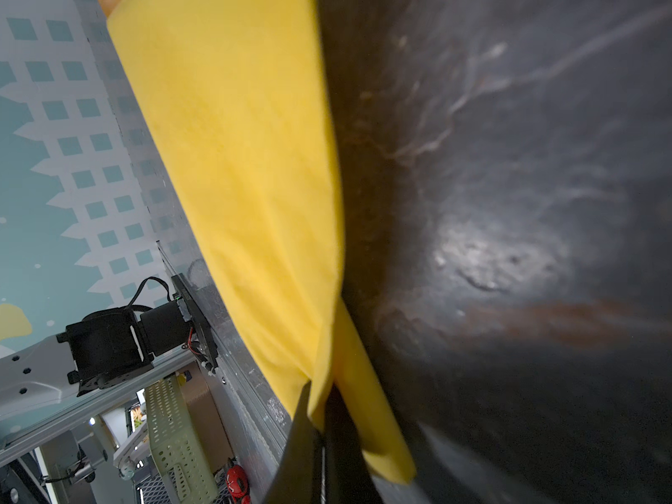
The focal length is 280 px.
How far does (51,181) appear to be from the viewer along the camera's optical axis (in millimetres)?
510

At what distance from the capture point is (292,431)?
74mm

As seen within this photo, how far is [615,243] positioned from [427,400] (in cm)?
4.8

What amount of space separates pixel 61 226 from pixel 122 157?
171 mm

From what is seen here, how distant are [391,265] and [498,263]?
0.071 ft

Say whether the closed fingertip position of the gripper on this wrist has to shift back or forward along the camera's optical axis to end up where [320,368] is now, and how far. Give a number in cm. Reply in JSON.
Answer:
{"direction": "back", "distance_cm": 1.8}

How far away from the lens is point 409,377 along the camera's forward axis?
0.227 feet

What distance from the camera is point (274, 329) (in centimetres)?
9.9

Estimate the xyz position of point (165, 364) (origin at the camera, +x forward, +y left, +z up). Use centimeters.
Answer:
(65.1, 40.0, -24.5)

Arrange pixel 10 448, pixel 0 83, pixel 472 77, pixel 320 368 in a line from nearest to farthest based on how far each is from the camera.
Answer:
pixel 472 77, pixel 320 368, pixel 0 83, pixel 10 448

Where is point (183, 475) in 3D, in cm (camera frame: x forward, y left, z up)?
(61.2, 33.0, -45.1)

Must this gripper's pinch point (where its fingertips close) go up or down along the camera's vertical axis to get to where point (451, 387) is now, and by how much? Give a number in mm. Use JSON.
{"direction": "up", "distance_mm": 21}

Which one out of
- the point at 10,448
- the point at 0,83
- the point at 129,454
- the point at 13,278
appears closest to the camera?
the point at 0,83

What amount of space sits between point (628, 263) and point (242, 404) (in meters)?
0.34

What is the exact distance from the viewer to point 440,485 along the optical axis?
0.07m

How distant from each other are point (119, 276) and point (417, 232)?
0.76 meters

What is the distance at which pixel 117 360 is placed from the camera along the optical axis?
32.8 centimetres

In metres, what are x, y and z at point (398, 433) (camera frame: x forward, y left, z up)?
(0.078, -0.016, -0.045)

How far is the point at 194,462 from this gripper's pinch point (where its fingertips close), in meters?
0.73

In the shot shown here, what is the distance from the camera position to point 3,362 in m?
0.28

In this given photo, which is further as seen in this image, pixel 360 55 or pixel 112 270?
pixel 112 270

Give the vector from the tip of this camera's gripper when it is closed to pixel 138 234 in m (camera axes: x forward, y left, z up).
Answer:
(0.524, 0.443, 0.085)

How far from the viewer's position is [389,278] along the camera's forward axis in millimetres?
63

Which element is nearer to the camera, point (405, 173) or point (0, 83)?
point (405, 173)

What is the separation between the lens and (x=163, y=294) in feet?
2.21

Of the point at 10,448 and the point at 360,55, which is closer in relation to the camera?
the point at 360,55

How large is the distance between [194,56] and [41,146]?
0.69 meters
